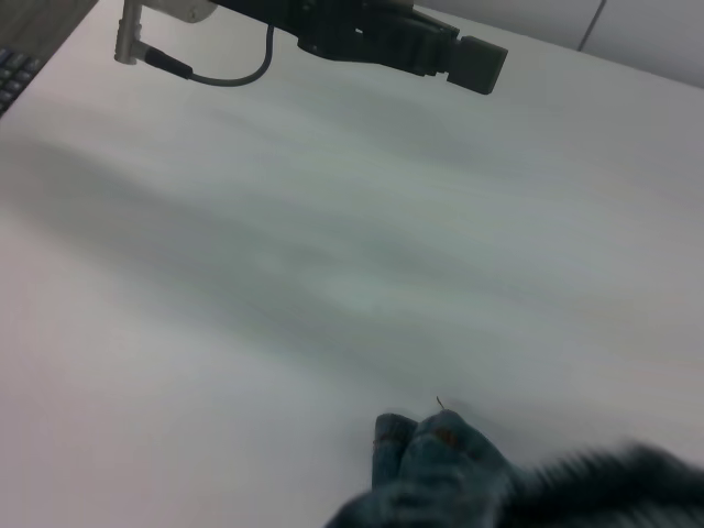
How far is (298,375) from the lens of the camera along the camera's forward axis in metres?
0.342

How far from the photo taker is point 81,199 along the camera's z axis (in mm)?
388

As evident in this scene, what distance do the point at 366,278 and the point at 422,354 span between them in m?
0.058

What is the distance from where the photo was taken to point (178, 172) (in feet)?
1.370

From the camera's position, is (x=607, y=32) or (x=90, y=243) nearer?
(x=90, y=243)

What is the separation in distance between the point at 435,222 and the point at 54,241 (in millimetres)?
226

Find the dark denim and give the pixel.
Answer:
[440,474]

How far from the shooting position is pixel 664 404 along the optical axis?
1.227ft

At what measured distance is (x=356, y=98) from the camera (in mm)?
502

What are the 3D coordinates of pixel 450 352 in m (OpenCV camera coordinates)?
(0.051, 0.048, 0.369)

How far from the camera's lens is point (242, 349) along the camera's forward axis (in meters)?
0.346

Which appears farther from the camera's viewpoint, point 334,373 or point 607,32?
point 607,32

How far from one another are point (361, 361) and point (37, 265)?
0.583ft

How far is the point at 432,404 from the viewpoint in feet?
1.126

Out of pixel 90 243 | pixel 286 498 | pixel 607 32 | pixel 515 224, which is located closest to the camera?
pixel 286 498

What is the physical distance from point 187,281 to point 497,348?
0.177 metres

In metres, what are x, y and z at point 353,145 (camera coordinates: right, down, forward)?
(-0.004, -0.084, 0.466)

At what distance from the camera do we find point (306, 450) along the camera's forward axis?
317 millimetres
